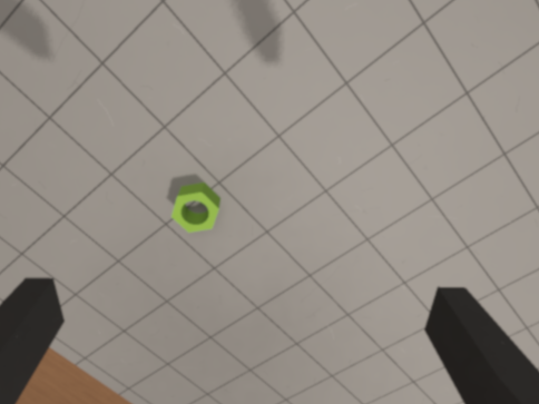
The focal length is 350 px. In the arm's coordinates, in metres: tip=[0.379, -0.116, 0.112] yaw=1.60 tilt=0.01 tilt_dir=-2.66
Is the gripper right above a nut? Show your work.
Nut: at (192, 217)
Spot straight below the gripper: (248, 147)
Error right in the image ≈ -0.033 m
Error up in the image ≈ -0.045 m
Image right, in the arm's axes = (cos(yaw), sin(yaw)) = (cos(1.60), sin(1.60)) = (-0.029, 1.000)
Image up, in the arm's axes = (-sin(yaw), cos(yaw)) = (-1.000, -0.029)
Move = error right × image right + error up × image up = -0.033 × (-0.029, 1.000) + (-0.045) × (-1.000, -0.029) = (0.046, -0.032) m
New position = tip + move = (0.379, -0.116) + (0.046, -0.032) = (0.425, -0.148) m
Distance to move = √(0.046² + (-0.032)²) = 0.056 m
Lined up (within 0.02 m)? 0.056 ≥ 0.02, so no
